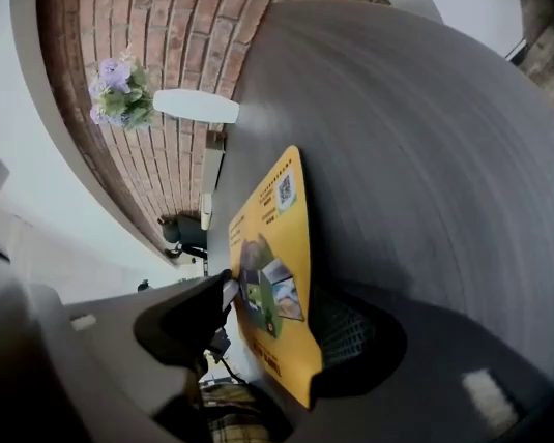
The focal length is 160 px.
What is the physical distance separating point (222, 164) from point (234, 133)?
179 mm

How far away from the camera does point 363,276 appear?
0.078 m

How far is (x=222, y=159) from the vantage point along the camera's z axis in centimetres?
50.7

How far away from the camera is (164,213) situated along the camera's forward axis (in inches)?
43.67

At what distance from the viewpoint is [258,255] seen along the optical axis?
0.202m

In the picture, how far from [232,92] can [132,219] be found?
1.444 m

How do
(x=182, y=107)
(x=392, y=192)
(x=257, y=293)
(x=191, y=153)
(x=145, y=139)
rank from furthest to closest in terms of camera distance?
(x=191, y=153), (x=145, y=139), (x=182, y=107), (x=257, y=293), (x=392, y=192)

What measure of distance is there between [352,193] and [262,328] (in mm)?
200

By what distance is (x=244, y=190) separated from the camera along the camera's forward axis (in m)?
0.263

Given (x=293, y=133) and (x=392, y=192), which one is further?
(x=293, y=133)

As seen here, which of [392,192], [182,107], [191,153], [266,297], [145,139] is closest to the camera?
[392,192]

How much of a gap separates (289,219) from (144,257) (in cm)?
291.8

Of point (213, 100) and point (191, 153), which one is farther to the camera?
point (191, 153)

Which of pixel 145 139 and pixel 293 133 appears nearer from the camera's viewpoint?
pixel 293 133

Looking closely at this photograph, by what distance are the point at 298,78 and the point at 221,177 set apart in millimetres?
461

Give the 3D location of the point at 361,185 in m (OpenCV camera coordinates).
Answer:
(0.046, -0.019, 0.078)

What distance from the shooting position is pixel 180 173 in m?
0.722

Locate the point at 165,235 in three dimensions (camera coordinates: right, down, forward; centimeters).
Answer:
(-101.5, 15.0, 123.8)

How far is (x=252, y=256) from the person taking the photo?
0.224 metres

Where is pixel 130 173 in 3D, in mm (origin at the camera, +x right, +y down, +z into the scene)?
(-784, -239, 616)

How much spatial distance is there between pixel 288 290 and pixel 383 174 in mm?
118

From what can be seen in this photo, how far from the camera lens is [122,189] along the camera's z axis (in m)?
0.716

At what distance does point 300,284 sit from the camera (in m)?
0.122
